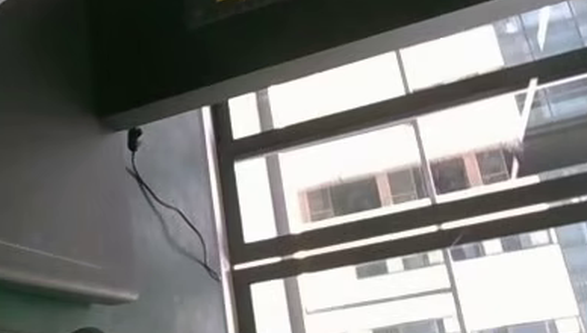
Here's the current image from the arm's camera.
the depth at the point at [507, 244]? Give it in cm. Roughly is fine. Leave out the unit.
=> 295
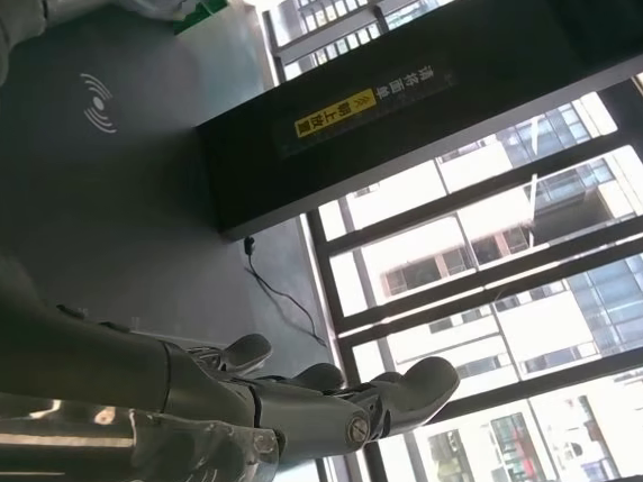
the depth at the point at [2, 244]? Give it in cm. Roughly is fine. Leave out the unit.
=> 29
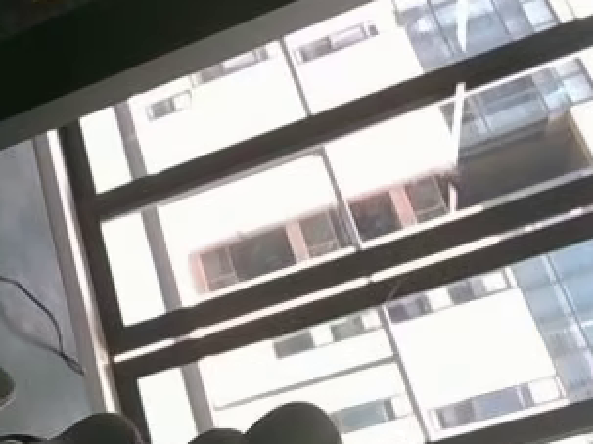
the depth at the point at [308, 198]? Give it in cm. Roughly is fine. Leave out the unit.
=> 332
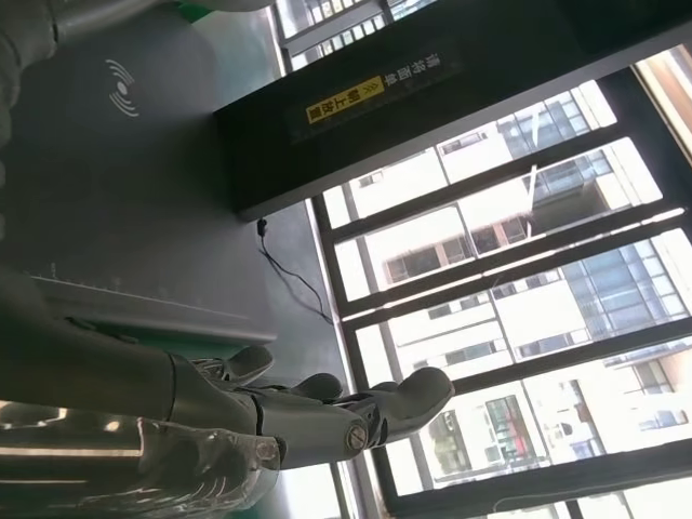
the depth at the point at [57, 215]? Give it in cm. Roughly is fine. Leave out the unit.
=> 31
